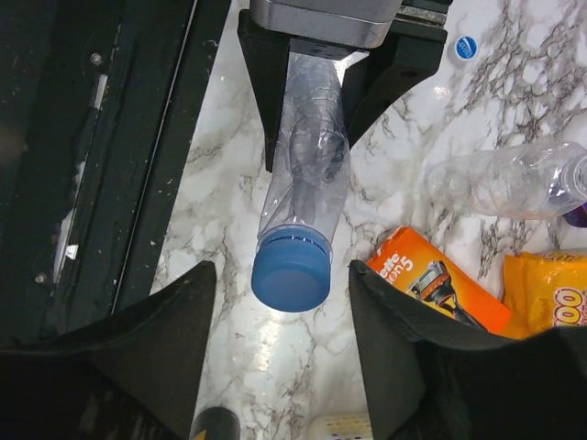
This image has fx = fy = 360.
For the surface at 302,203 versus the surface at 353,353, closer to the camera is the surface at 302,203.
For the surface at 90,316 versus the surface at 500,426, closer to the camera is the surface at 500,426.
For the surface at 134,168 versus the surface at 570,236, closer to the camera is the surface at 134,168.
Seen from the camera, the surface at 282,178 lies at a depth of 7.4 in.
